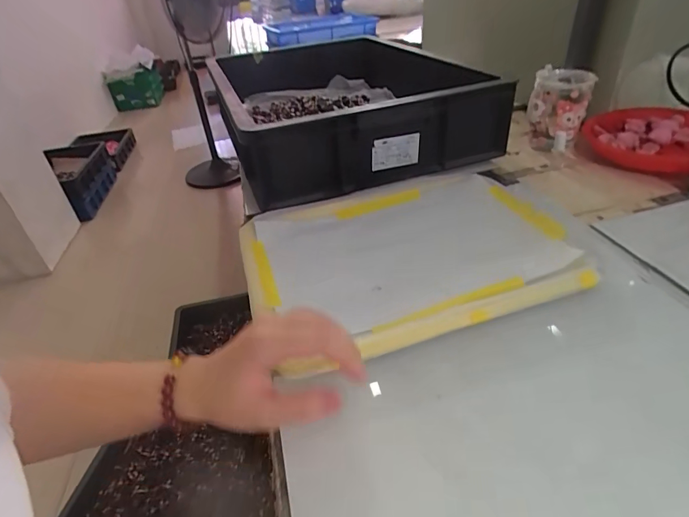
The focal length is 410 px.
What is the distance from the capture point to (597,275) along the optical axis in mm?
401

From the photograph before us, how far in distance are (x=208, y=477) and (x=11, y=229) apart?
4.690ft

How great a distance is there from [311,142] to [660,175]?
0.493 m

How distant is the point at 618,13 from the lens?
2.185ft

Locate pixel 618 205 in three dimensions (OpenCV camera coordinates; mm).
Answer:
(362, -70, 549)

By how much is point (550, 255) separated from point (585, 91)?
0.378 m

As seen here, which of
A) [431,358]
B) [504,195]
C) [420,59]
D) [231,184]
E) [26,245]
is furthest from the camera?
[231,184]

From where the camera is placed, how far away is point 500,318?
1.228 ft

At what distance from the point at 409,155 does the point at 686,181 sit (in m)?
0.379

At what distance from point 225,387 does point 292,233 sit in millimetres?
251

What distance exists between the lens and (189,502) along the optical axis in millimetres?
998

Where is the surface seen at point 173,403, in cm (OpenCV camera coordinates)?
(-11.8, 10.1, 28.7)

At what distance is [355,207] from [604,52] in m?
0.522

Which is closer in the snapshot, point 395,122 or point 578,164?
point 395,122

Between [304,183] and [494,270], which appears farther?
[304,183]

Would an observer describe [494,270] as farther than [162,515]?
No

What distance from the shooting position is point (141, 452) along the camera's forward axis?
3.518 feet

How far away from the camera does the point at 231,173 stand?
2.386m

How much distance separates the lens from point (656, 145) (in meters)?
0.619

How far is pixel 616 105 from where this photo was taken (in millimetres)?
734

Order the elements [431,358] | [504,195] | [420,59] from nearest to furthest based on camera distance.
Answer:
[431,358]
[504,195]
[420,59]

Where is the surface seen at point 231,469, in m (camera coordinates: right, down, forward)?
(-0.282, 0.528, 1.037)

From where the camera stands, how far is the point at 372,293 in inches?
16.74
